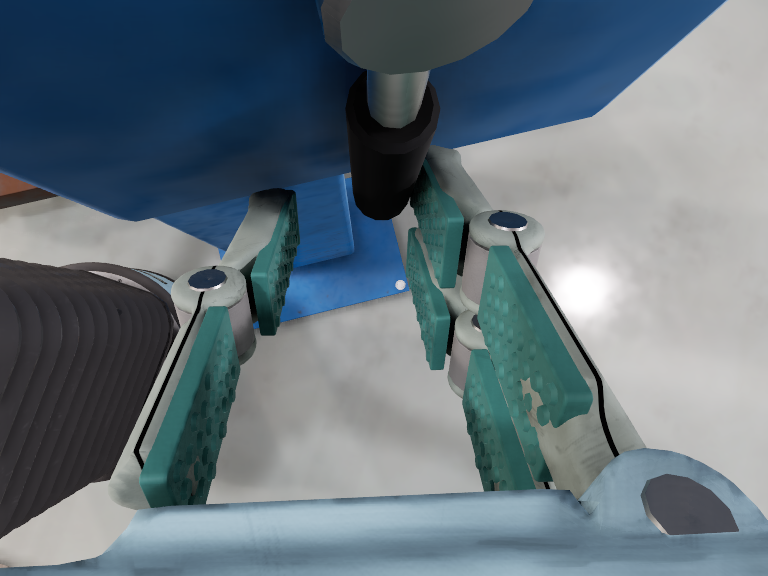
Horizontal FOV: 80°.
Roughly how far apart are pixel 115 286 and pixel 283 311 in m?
0.430

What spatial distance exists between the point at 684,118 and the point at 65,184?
1694mm

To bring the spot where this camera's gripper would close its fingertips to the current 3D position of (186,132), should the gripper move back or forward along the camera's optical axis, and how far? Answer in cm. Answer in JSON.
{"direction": "back", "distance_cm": 2.7}

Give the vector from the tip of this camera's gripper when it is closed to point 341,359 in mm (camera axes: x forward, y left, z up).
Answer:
(1170, 113, -217)

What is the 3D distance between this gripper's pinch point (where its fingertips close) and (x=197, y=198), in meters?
0.057

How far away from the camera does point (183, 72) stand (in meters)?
0.081

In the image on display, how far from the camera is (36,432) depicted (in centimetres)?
67.8

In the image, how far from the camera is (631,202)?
1367mm

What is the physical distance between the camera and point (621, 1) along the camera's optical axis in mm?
93

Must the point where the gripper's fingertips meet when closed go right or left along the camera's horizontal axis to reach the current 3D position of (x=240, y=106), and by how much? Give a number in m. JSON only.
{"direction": "left", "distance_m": 0.022}

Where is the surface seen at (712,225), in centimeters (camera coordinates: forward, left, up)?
(137.3, -99.2, 18.9)

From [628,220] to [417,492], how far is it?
3.317 ft

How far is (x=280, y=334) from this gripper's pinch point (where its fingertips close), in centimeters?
121.1

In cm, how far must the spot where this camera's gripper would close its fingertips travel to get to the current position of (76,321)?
73.7

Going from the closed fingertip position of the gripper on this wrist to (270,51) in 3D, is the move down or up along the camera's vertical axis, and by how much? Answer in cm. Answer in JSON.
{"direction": "up", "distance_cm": 2.9}

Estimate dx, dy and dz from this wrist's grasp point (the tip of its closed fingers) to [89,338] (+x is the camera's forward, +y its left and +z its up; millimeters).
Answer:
(604, 466, -94)

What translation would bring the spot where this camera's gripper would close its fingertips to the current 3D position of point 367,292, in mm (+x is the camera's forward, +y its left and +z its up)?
(1169, 39, -25)

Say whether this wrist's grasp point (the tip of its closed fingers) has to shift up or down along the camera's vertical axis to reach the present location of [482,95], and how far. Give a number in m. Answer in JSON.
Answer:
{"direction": "up", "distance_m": 0.039}

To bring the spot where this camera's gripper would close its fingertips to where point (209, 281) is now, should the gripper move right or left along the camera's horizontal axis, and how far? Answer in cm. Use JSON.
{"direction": "left", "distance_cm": 2.8}

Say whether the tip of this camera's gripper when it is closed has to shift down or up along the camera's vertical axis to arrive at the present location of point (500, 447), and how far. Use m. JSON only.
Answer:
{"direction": "down", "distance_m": 0.041}
